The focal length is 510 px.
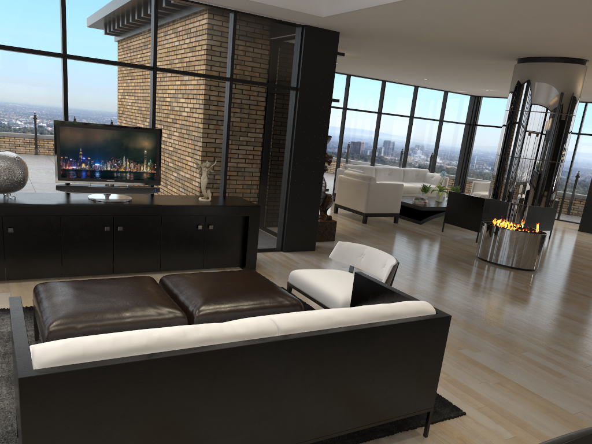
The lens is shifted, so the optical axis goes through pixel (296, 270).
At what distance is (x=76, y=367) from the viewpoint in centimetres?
180

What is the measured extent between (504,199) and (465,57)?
6.72 feet

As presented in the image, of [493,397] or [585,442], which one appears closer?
[585,442]

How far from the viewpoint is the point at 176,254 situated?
17.4 feet

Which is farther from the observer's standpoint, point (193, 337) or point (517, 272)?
point (517, 272)

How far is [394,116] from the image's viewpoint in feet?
39.3

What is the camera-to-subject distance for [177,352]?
198 centimetres

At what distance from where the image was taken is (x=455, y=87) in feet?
37.6

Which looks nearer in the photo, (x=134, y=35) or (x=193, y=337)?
(x=193, y=337)

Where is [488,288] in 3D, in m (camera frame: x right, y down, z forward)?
(2.27, 0.20, 6.02)

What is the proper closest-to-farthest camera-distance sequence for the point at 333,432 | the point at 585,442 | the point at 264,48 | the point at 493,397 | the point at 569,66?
the point at 585,442, the point at 333,432, the point at 493,397, the point at 264,48, the point at 569,66

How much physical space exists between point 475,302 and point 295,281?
7.30 ft

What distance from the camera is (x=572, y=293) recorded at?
6.17m

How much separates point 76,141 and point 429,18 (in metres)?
3.56

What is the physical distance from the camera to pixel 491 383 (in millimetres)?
3660

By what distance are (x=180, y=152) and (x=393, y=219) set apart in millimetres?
5066

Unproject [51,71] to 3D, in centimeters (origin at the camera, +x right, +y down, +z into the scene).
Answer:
(-234, -190, 489)

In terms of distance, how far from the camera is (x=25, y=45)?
4720mm

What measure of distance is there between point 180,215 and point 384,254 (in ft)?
6.95

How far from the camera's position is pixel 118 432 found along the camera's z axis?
193 centimetres

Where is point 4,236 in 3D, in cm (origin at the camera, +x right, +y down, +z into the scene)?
(-255, -30, 447)

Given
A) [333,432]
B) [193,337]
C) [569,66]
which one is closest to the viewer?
[193,337]

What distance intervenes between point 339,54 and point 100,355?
714 cm
